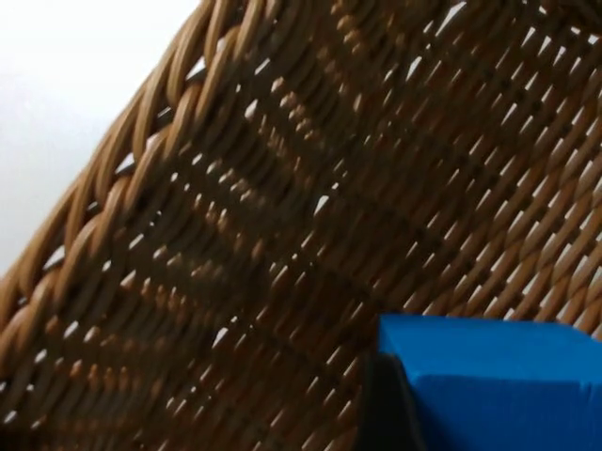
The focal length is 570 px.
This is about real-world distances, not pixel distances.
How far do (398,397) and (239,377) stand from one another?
0.091 m

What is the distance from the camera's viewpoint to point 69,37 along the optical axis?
337mm

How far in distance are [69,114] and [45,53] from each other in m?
0.044

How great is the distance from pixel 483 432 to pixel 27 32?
0.348 m

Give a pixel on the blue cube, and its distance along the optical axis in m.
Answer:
[499,385], 0.107 m

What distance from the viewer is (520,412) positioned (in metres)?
0.106

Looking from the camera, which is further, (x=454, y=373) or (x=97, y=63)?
(x=97, y=63)

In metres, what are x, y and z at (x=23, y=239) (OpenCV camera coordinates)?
(-0.152, -0.002, 0.319)

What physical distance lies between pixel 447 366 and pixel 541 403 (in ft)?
0.058

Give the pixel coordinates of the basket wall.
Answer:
[235,235]

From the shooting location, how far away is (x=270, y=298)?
18.0 centimetres

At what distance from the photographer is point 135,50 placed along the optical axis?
1.070ft

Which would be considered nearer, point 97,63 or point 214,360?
point 214,360

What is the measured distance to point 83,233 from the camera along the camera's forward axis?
4.66 inches

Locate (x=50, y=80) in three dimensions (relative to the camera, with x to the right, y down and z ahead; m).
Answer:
(-0.144, -0.094, 0.335)

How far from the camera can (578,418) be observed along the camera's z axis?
10.5 cm

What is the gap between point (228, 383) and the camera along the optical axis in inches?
7.01

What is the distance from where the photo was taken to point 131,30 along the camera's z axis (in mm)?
329
